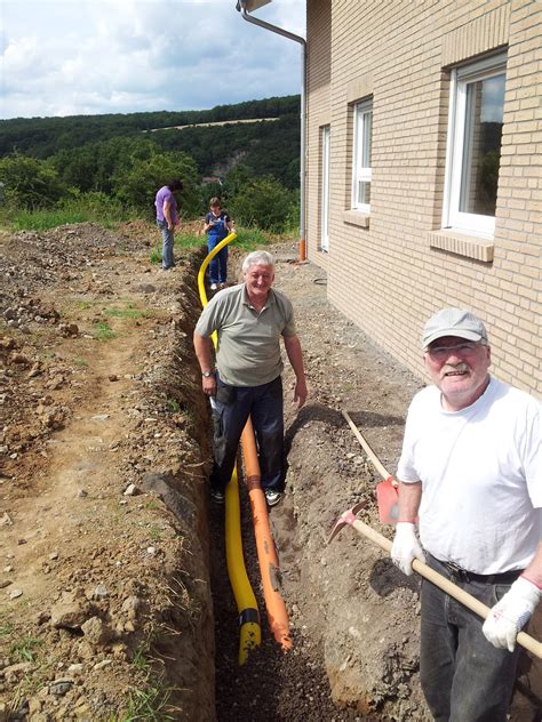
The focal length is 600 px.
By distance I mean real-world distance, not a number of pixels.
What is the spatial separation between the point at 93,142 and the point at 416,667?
191ft

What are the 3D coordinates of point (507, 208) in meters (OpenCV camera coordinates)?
(1.69, -1.09, 4.29)

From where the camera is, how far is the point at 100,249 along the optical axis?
15.3 metres

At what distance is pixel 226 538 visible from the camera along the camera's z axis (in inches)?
191

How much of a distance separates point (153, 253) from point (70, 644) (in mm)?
12719

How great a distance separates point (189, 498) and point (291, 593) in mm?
1015

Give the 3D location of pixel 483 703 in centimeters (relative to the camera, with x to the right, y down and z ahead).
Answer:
(77, 124, 216)

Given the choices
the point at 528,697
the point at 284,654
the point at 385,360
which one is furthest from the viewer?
the point at 385,360

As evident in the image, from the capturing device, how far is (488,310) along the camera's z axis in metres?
4.65

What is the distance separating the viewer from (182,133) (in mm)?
61125

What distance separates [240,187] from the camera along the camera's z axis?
37969mm

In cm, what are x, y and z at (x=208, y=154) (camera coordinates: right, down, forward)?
(-598, -1981, 5741)

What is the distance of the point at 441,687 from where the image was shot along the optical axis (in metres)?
2.51

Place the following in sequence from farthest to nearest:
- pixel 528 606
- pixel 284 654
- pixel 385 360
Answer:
pixel 385 360, pixel 284 654, pixel 528 606

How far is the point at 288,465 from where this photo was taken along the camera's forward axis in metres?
5.39

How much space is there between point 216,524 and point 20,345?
3.27 m

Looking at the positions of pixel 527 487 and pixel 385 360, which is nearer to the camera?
pixel 527 487

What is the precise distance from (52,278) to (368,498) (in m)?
9.07

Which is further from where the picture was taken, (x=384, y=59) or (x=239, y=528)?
(x=384, y=59)

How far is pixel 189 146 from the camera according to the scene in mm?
59469

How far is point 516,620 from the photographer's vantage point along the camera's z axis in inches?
77.1

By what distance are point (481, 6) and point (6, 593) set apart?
5117 mm

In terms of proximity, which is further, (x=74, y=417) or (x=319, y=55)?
(x=319, y=55)
